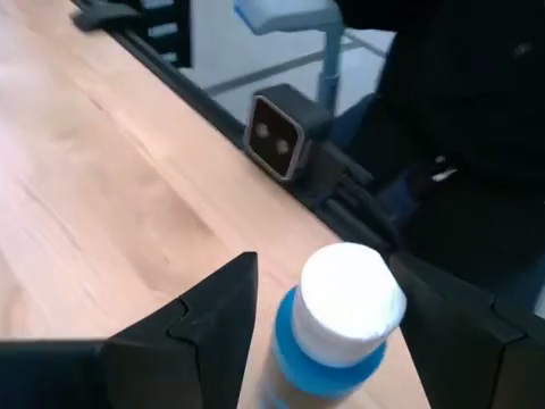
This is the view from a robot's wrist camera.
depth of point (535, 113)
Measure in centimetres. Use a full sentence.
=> Point (535, 113) has a depth from the camera of 39.6 centimeters.
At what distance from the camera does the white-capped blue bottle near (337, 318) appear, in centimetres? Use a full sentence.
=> Seen from the camera, the white-capped blue bottle near (337, 318) lies at a depth of 8.3 centimeters.
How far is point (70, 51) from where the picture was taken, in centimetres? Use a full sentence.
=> From where the picture was taken, point (70, 51) is about 32.3 centimeters away.
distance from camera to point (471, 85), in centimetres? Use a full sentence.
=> Looking through the camera, point (471, 85) is about 40.6 centimeters away.
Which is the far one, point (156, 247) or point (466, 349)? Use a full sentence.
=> Of point (156, 247) and point (466, 349), the camera is farther from point (156, 247).
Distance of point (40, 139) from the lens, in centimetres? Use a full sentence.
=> From the viewpoint of this photo, point (40, 139) is 25.0 centimeters away.
